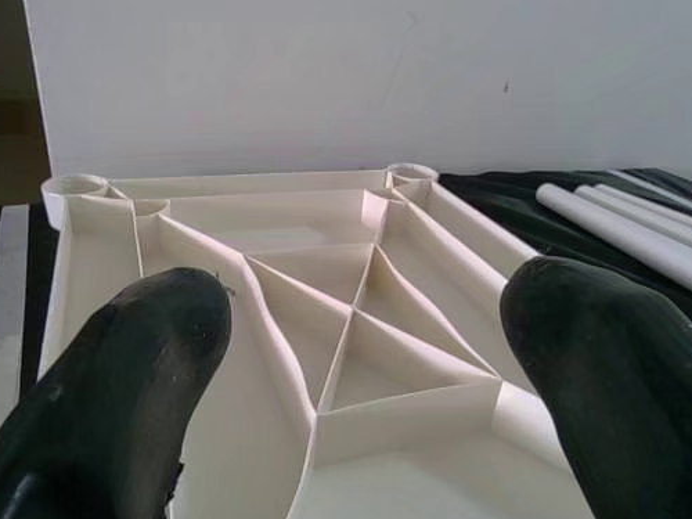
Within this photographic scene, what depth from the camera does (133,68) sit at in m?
0.535

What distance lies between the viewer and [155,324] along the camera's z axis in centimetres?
7.5

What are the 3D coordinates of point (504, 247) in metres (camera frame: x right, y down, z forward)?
(0.131, -0.010, 0.471)

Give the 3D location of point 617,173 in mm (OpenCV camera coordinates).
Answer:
(395, -125, 833)

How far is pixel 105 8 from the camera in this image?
1.655 ft

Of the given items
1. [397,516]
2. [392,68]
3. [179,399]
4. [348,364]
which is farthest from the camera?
[392,68]

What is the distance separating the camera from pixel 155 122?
0.564 meters

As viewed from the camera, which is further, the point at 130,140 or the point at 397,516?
the point at 130,140

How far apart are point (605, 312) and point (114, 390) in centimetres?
6.4

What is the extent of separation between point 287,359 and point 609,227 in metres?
0.389

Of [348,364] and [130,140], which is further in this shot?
[130,140]

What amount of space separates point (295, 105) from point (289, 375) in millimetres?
392

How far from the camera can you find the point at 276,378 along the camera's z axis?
0.306 metres

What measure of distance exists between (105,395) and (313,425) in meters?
0.215

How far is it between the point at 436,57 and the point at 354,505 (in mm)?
554

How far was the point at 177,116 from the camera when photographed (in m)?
0.571

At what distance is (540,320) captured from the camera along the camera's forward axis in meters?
0.091

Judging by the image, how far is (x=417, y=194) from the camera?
22.59 inches

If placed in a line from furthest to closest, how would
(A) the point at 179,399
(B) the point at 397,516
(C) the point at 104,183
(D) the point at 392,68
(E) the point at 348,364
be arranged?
(D) the point at 392,68 → (C) the point at 104,183 → (E) the point at 348,364 → (B) the point at 397,516 → (A) the point at 179,399

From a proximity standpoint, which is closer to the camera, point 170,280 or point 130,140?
point 170,280

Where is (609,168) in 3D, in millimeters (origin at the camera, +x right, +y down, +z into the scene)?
(393, -136, 854)

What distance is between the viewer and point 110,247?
41.8 cm

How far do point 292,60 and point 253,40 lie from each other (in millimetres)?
46
